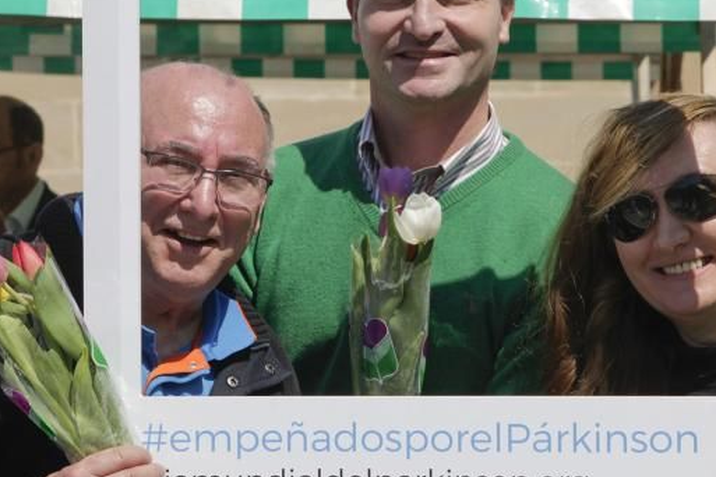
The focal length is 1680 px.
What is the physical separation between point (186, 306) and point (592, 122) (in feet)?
2.14

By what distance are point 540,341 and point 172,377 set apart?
49 cm

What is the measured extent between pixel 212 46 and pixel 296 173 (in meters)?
4.04

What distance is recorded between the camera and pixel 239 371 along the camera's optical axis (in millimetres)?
2165

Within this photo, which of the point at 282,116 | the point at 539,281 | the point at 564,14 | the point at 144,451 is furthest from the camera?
the point at 282,116

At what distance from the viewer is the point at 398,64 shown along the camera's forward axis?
92.3 inches

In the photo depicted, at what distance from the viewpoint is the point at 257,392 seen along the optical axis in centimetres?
215

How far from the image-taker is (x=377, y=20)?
2.33m

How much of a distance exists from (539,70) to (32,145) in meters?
2.46

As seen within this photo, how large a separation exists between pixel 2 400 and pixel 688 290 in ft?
2.85

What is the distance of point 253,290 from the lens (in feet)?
7.99

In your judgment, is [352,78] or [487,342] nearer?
[487,342]

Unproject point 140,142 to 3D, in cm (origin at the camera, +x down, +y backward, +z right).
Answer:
(-12, -206, -26)

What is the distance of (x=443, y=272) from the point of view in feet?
7.67

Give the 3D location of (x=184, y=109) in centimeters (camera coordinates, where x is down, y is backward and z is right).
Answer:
(-16, -212, -22)

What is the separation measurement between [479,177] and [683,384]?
0.49m

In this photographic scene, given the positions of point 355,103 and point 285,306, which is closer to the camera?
point 285,306

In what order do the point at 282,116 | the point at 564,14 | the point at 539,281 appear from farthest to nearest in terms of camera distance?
the point at 282,116 > the point at 564,14 > the point at 539,281

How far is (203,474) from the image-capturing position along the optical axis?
2025 millimetres

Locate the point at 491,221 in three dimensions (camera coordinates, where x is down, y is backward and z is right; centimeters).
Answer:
(-3, -243, 19)

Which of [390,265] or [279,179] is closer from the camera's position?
[390,265]

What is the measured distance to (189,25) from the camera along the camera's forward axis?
6.07 m

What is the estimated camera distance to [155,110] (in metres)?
2.10
